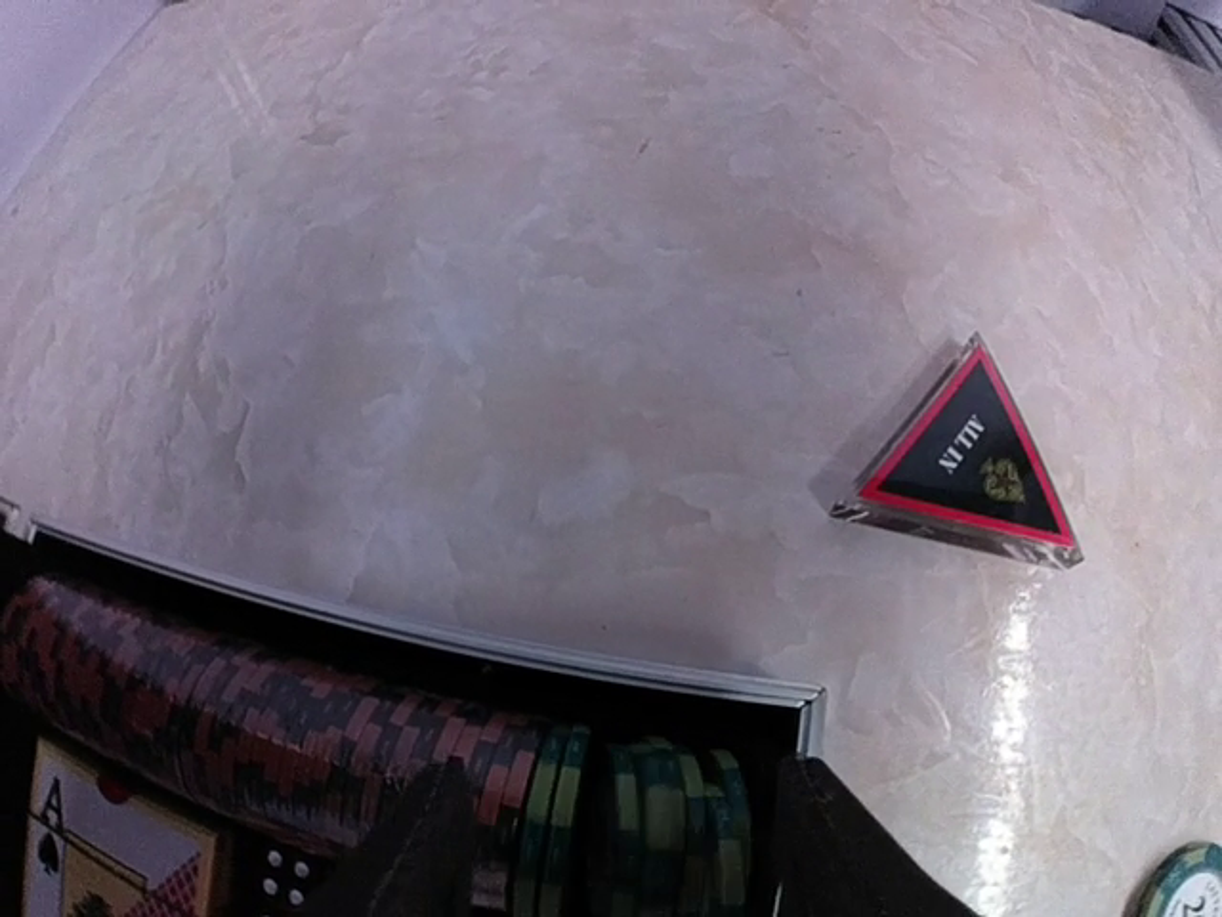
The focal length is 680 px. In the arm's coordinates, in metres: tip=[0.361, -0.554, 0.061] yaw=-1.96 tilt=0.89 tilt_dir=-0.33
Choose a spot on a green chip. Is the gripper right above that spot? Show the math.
Green chip: pixel (545, 778)
Spot straight below the gripper: (625, 790)
Offset right in the picture ≈ -0.013 m
Offset up in the picture ≈ 0.002 m
Picture right, in the arm's axes = (cos(yaw), sin(yaw)) = (cos(-1.96), sin(-1.96)) = (-0.379, -0.925)
Picture up, in the arm's axes = (-sin(yaw), cos(yaw)) = (0.925, -0.379)
Move = offset right × picture right + offset up × picture up = -0.013 × (-0.379, -0.925) + 0.002 × (0.925, -0.379) = (0.007, 0.011) m
Goal = tip + move = (0.361, -0.554) + (0.007, 0.011) = (0.368, -0.543) m
Distance to move = √(0.007² + 0.011²) = 0.013 m
Lined up (within 0.02 m)? 0.013 < 0.02, so yes
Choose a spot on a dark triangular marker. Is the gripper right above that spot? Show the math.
Dark triangular marker: pixel (961, 476)
Spot straight below the gripper: (625, 790)
Offset right in the picture ≈ 0.082 m
Offset up in the picture ≈ 0.064 m
Picture right, in the arm's axes = (cos(yaw), sin(yaw)) = (cos(-1.96), sin(-1.96)) = (-0.379, -0.925)
Picture up, in the arm's axes = (-sin(yaw), cos(yaw)) = (0.925, -0.379)
Move = offset right × picture right + offset up × picture up = 0.082 × (-0.379, -0.925) + 0.064 × (0.925, -0.379) = (0.028, -0.100) m
Goal = tip + move = (0.361, -0.554) + (0.028, -0.100) = (0.389, -0.654) m
Distance to move = √(0.028² + (-0.100)²) = 0.104 m
Lined up (within 0.02 m)? 0.104 ≥ 0.02, so no
